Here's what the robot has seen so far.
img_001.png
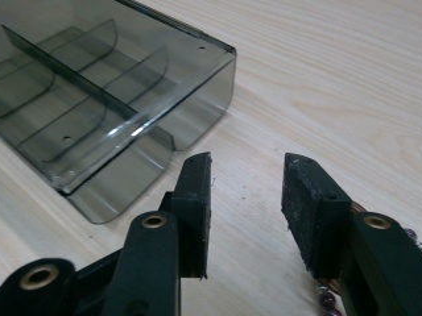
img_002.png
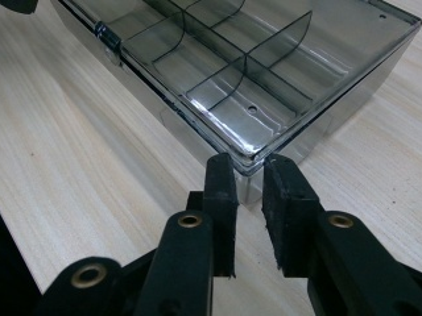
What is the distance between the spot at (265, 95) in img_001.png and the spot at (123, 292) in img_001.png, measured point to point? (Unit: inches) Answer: 7.5 inches
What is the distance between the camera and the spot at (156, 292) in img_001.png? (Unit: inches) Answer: 2.0 inches
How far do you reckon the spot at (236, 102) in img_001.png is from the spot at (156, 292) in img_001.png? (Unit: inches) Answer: 7.0 inches
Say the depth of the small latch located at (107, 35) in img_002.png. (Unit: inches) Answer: 5.4 inches
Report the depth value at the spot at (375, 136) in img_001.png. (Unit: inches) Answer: 7.6 inches
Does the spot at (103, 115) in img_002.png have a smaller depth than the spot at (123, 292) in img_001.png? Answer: no
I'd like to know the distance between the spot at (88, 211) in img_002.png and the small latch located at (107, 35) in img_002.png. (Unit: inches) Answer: 3.5 inches
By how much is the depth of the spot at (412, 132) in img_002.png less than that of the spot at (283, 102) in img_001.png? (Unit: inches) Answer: 2.0 inches
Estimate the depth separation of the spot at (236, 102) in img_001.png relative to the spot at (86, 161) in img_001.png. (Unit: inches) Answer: 3.4 inches
